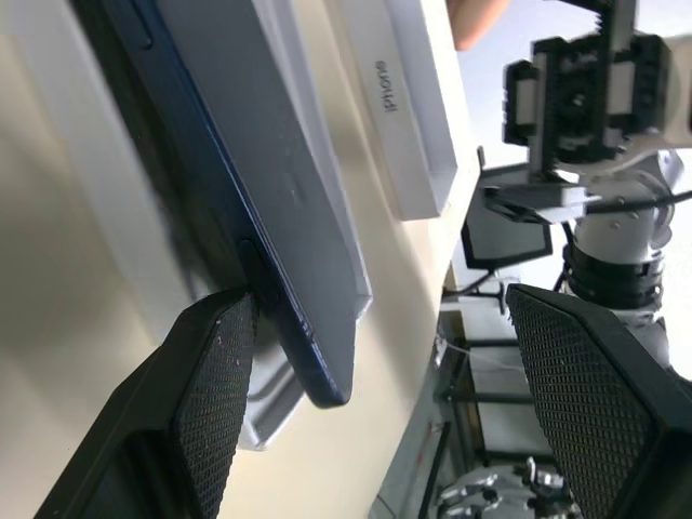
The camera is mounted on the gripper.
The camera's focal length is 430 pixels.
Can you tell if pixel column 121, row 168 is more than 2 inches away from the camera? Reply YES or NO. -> YES
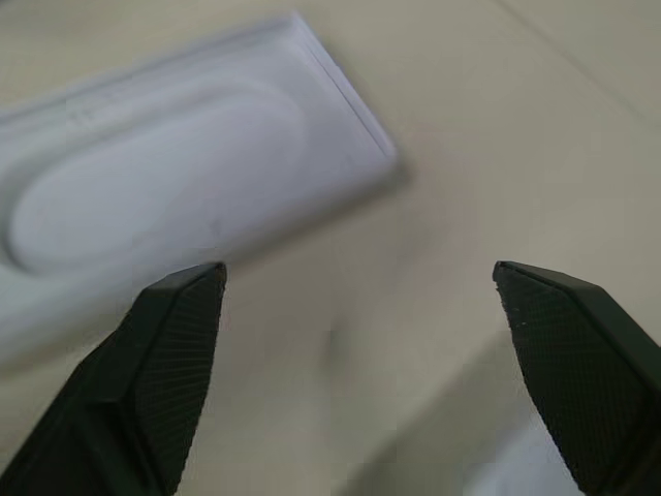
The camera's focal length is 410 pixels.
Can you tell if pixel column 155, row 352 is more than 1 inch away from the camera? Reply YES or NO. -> YES
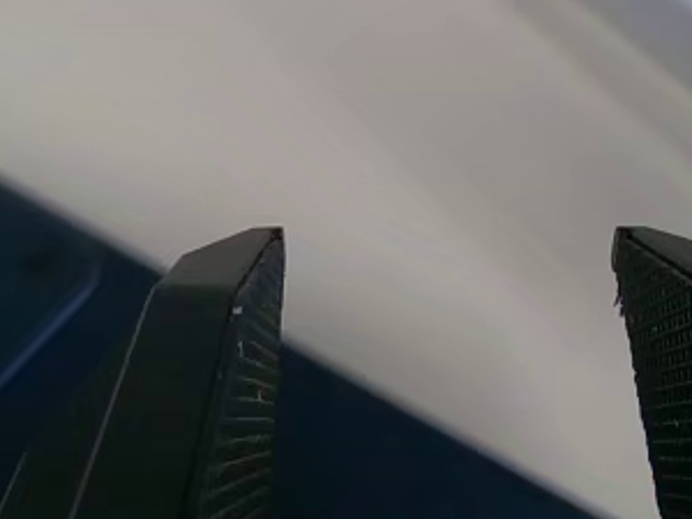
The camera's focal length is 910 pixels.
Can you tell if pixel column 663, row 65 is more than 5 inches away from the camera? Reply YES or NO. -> YES
